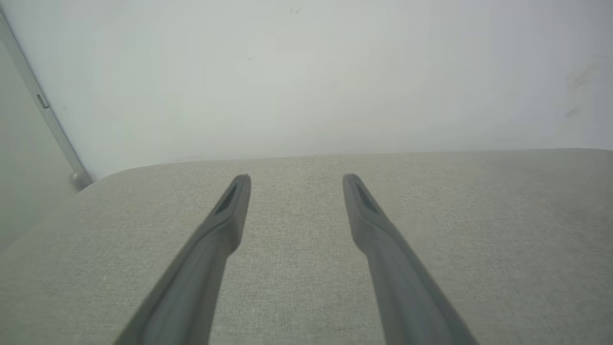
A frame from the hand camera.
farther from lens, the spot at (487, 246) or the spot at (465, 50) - the spot at (465, 50)
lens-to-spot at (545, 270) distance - 20.6 cm
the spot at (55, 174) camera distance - 59.4 cm
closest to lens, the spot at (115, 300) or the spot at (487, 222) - the spot at (115, 300)
